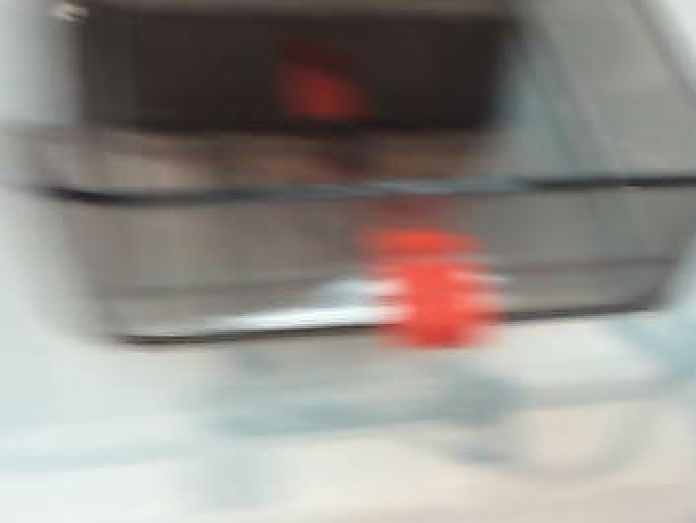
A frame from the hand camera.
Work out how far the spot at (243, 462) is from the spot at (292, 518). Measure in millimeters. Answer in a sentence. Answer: The segment joining the spot at (243, 462) and the spot at (292, 518) has a length of 19 millimeters.
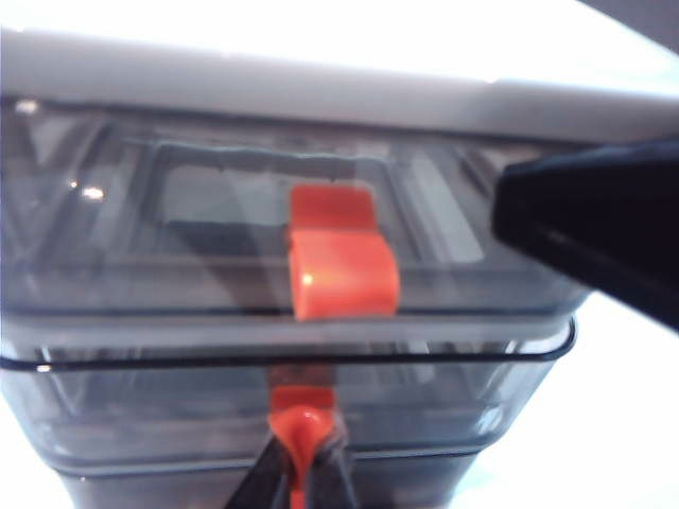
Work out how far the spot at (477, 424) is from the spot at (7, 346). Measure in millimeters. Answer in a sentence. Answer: The segment joining the spot at (477, 424) and the spot at (7, 346) has a length of 132 millimeters.
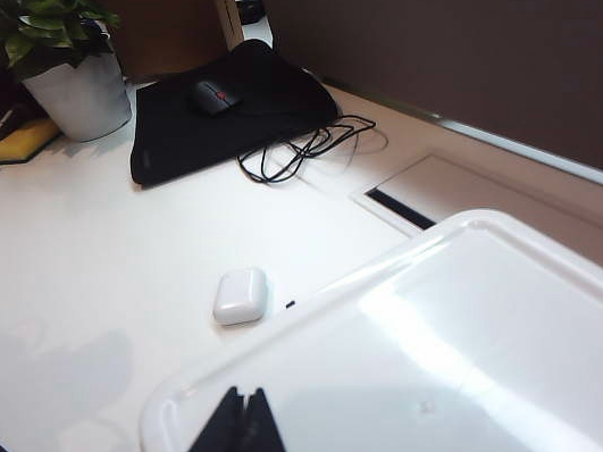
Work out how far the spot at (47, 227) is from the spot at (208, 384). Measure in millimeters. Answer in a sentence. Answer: The segment joining the spot at (47, 227) and the spot at (208, 384) has a length of 545 millimeters.
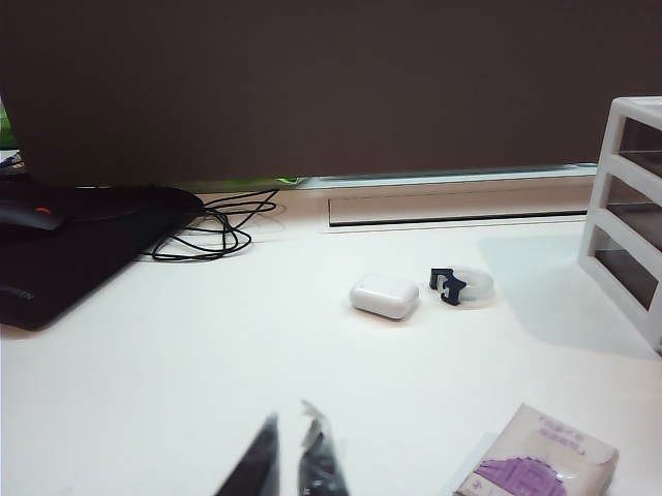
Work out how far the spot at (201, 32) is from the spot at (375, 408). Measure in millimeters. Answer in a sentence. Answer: The segment joining the spot at (201, 32) and the spot at (375, 408) has a length of 524 millimeters.
